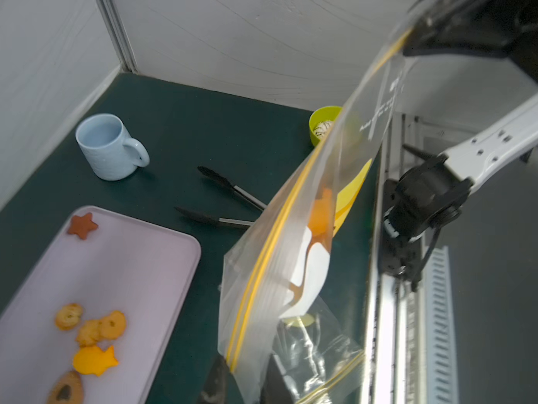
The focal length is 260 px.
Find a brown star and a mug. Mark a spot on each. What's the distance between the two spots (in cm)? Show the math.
Brown star: pixel (81, 225), depth ≈ 48.5 cm
Mug: pixel (114, 152), depth ≈ 50.1 cm
Difference across the image ≈ 14.2 cm
Depth difference = 50.1 − 48.5 = 1.6 cm
Straight-line distance = √(difference across the image² + depth difference²) = √(14.2² + 1.6²) = 14.3 cm
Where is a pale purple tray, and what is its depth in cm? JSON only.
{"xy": [127, 269], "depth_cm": 45.7}
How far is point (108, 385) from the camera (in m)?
0.377
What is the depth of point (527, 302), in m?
0.426
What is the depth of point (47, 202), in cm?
52.6
